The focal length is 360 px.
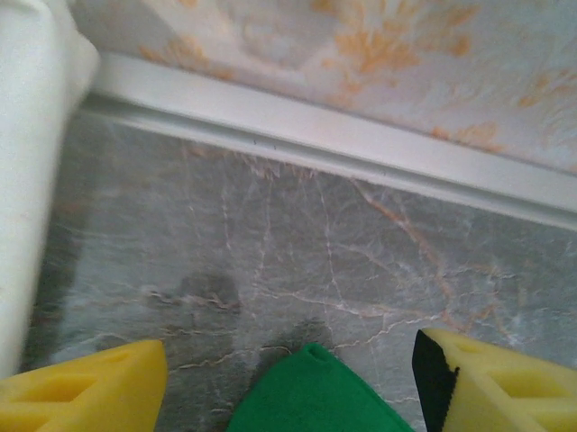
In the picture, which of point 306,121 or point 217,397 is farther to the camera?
point 306,121

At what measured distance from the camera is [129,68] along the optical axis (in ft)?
0.48

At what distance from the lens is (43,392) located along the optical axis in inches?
2.62

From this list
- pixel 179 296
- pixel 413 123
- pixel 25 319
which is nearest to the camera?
pixel 25 319

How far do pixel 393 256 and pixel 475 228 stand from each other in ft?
0.14

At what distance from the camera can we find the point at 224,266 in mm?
126

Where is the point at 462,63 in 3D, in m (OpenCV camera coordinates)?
(0.068, -0.058, 0.133)

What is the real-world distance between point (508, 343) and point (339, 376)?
0.263 feet

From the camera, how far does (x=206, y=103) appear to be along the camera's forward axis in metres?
0.15

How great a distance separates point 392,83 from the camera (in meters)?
0.15

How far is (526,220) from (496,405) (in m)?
0.13

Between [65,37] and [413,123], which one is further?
[413,123]

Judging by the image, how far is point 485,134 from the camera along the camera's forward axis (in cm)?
17.4

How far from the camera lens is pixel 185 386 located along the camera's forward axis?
114 mm

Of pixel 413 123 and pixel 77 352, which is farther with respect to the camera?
pixel 413 123

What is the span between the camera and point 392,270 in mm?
141

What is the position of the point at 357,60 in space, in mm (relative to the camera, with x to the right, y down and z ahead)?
(29, -62, 140)

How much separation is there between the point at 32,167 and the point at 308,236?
91mm

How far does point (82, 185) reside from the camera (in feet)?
0.40

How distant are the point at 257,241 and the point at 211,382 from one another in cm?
5.0

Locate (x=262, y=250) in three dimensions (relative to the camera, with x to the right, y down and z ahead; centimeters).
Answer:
(-0.8, 1.2, 13.0)

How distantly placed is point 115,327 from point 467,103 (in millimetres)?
165

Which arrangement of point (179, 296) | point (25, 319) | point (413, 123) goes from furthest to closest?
point (413, 123) > point (179, 296) > point (25, 319)
